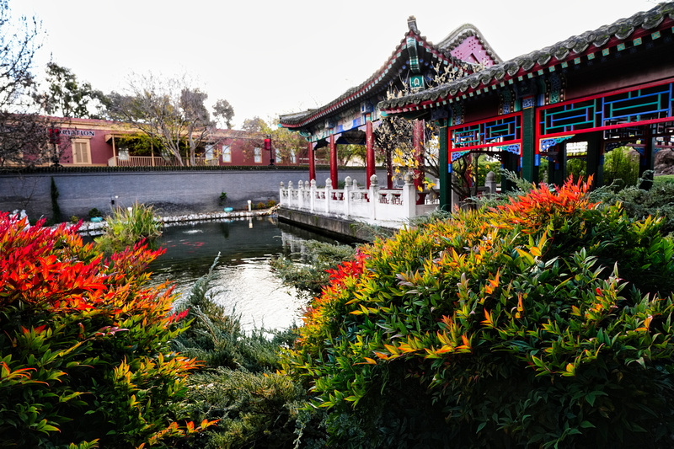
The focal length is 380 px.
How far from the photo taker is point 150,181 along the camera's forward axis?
62.1 feet

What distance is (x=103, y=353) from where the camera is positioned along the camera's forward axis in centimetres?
132

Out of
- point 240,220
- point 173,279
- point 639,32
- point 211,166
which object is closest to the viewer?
point 639,32

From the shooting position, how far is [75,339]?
1.22m

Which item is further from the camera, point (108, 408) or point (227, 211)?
point (227, 211)

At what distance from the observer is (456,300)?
127cm

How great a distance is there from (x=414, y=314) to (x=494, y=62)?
448 inches

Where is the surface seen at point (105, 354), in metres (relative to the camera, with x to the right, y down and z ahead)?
(-0.80, 0.45, 1.31)

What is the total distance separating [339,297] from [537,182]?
6.00 metres

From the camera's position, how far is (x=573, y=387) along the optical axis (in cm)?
101

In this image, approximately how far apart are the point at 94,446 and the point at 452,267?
1269mm

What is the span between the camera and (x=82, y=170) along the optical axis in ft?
56.4

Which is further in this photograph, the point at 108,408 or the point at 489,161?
the point at 489,161

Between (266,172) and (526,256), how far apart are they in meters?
21.7

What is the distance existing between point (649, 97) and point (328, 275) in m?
4.50

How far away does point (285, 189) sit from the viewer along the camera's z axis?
17094mm

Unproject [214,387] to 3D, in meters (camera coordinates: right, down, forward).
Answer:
(-0.60, 0.79, 1.85)

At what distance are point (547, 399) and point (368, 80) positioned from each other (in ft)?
33.3

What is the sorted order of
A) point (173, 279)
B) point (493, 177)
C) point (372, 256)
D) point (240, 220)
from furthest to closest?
point (240, 220) → point (493, 177) → point (173, 279) → point (372, 256)

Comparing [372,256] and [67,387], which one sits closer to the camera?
[67,387]

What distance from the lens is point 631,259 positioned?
1.40m

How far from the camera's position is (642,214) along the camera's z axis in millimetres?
3660

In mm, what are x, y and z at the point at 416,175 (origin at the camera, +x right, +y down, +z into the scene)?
(1831, -1124, 8695)
